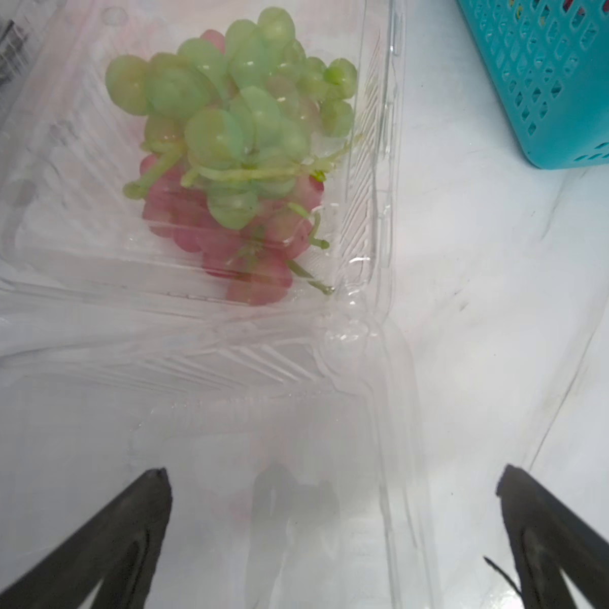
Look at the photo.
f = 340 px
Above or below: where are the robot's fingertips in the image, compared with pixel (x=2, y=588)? above
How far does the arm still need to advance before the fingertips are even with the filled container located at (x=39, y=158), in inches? about 4.8 in
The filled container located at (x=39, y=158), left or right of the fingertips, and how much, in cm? left: 15.1 cm
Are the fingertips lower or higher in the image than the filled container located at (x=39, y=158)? lower
